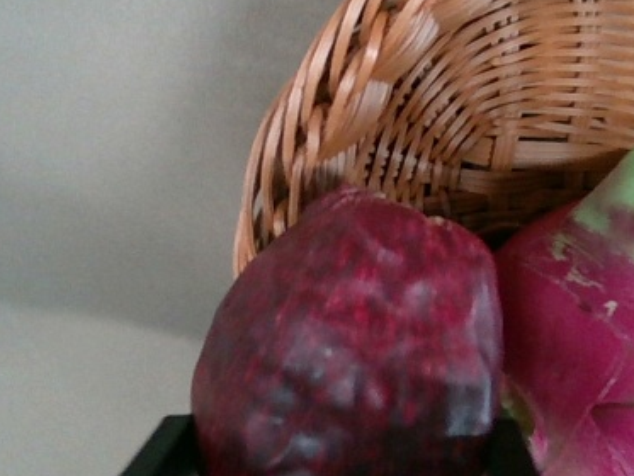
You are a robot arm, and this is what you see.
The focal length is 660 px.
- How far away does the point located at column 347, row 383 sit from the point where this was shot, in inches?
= 5.0
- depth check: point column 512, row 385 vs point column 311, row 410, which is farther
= point column 512, row 385
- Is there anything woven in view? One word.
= Yes
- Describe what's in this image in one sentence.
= A dark red-purple, roundish object is at the bottom centre in front of a brown wicker basket, with a bright pink and green fruit-like item on the right and a plain pale grey surface on the left.
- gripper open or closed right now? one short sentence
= The gripper looks open, with its dark fingers apart on either side of the dark red object.
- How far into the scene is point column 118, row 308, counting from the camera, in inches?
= 9.8
